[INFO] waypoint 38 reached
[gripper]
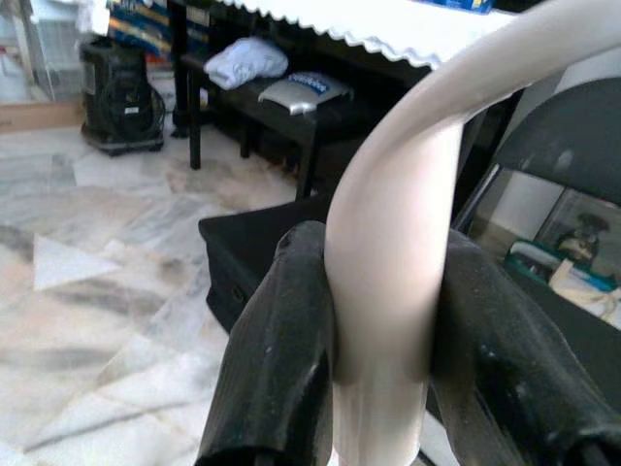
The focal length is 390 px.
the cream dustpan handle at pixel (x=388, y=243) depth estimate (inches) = 2.4
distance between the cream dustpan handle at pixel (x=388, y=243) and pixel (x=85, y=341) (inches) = 38.8
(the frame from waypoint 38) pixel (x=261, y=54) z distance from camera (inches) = 46.2
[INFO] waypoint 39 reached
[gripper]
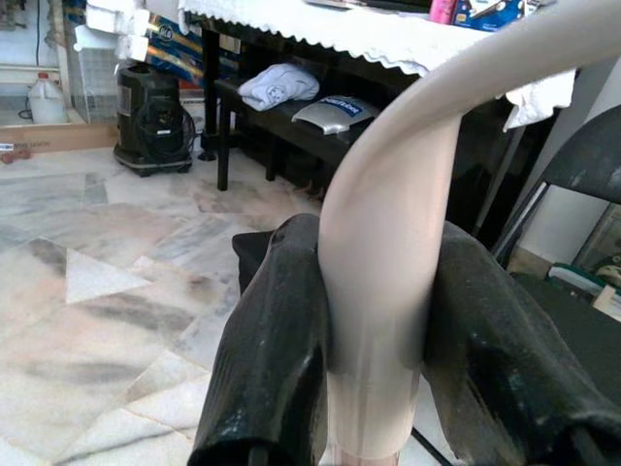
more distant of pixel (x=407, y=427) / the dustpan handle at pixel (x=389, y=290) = pixel (x=407, y=427)
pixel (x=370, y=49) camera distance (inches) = 39.2
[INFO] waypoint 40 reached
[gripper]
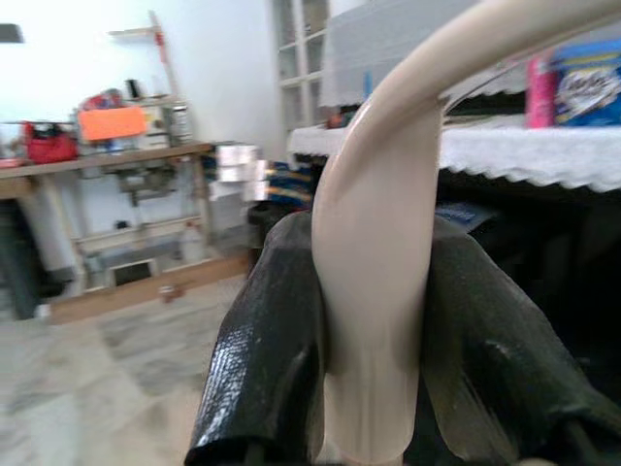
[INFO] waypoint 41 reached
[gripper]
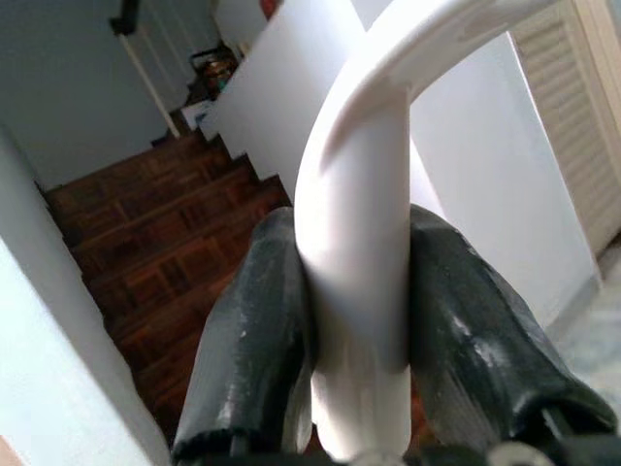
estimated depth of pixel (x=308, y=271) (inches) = 2.8
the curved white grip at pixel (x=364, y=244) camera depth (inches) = 2.6
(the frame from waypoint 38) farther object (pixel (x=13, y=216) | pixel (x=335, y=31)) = pixel (x=13, y=216)
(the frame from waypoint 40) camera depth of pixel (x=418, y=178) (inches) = 2.4
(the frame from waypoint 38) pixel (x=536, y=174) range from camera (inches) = 24.6
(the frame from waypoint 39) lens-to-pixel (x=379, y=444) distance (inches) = 3.6
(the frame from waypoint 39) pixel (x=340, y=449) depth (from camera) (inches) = 3.7
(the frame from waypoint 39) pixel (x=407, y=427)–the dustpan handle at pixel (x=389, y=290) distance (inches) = 1.8
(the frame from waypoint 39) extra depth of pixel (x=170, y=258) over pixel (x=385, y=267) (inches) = 42.7
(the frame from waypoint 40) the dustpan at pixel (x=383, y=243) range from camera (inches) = 2.5
